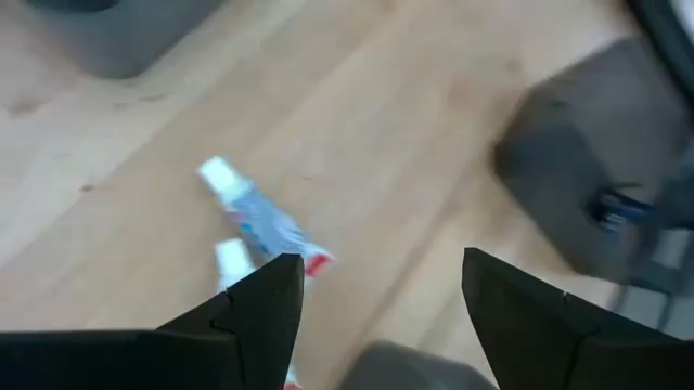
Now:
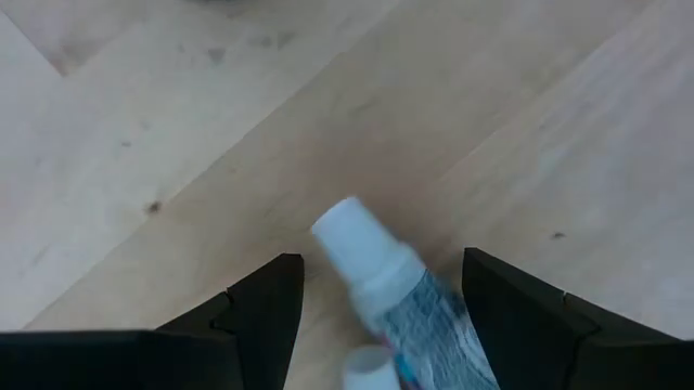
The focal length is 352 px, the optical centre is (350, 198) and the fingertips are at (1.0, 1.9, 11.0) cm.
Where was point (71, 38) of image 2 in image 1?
[22, 99]
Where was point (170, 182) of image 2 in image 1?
[97, 172]
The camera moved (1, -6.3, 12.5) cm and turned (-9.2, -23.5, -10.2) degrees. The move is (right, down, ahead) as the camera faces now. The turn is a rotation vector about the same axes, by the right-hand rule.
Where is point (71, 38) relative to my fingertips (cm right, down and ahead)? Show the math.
Same point in image 1: (22, 99)
Lens distortion: small
Corrected for the turn = (22, 99) rotated by (9.2, 23.5, 10.2) degrees = (235, 28)
Shift in x = 235 - 71 = 164 px
Pixels from centre = 235 - 350 = -115 px
Depth = (focal length * move right - pixels from centre * move ahead) / shift = (352 * 1 - (-115) * 12.5) / 164 = (352 - (-1437.5)) / 164 = 1789.5 / 164 = 10.9 cm
Right of the camera: about -8.8 cm
Down from the camera: about -5.0 cm
Offset = (right, down, depth) - fingertips = (-8.8, -5.0, 10.9) - (1.0, 1.9, 11.0) = (-9.8, -6.9, -0.1) cm
If I closed now, would that point be between the fingertips? no
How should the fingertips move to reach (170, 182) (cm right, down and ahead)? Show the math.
Same point in image 1: (97, 172)
Lens distortion: small
Corrected for the turn = (97, 172) rotated by (9.2, 23.5, 10.2) degrees = (281, 96)
Shift in x = 281 - 170 = 111 px
Pixels from centre = 281 - 350 = -69 px
Depth = (focal length * move right - pixels from centre * move ahead) / shift = (352 * 1 - (-69) * 12.5) / 111 = (352 - (-862.5)) / 111 = 1214.5 / 111 = 10.9 cm
Right of the camera = (x - centre x) * depth / focal length = (170 - 350) * 10.9 / 352 = -5.6 cm
Down from the camera = (y - centre y) * depth / focal length = (182 - 198) * 10.9 / 352 = -0.5 cm
Offset = (right, down, depth) - fingertips = (-5.6, -0.5, 10.9) - (1.0, 1.9, 11.0) = (-6.6, -2.4, -0.1) cm
If I closed now, would that point be between the fingertips? no
